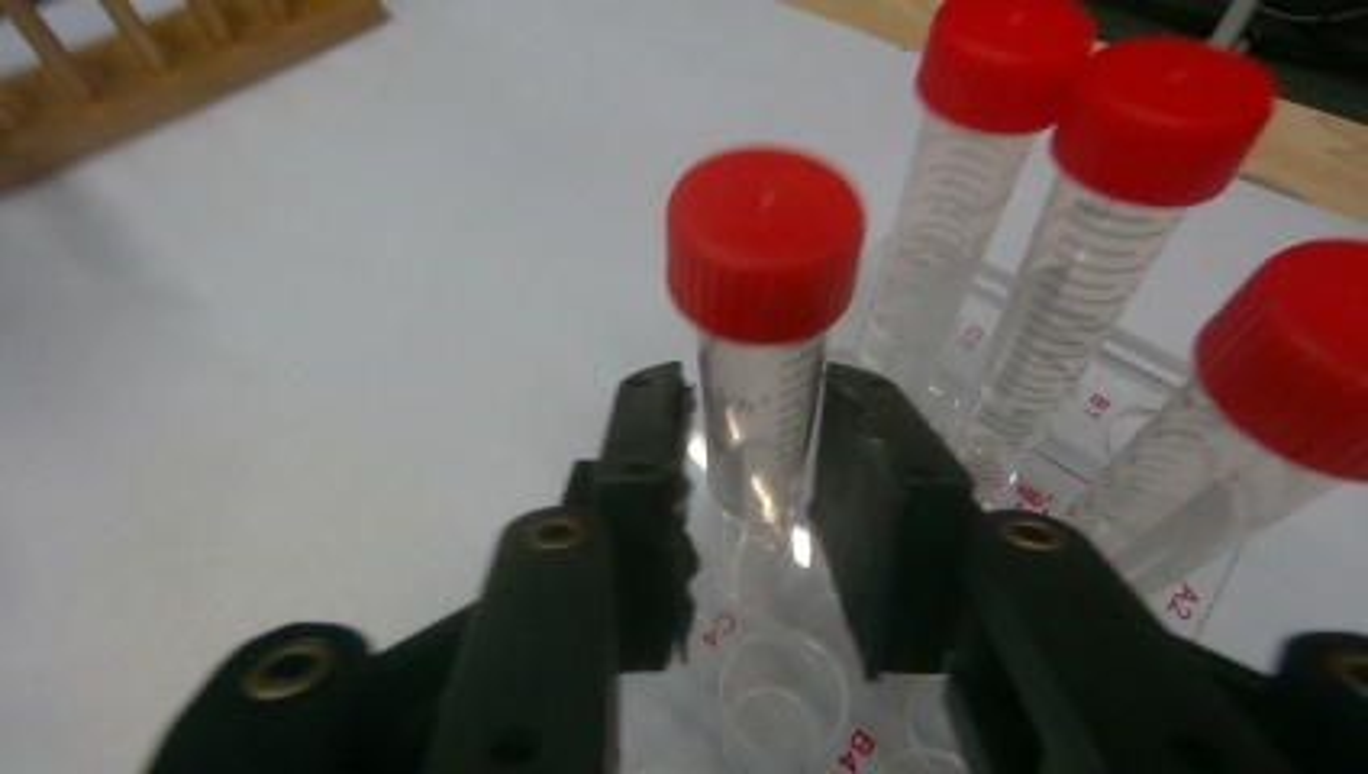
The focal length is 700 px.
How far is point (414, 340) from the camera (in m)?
0.232
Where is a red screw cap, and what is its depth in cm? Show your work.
Pixel: (1008, 46)
Endpoints: (921, 67), (1079, 67)
Apparent size = 1079 - 921 = 158 px
Real size ≈ 2.0 cm
Depth = focal length × real size / apparent size = 700 × 2.0 / 158 = 8.9 cm
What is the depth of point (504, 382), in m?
0.220
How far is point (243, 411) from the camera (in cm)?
21.9
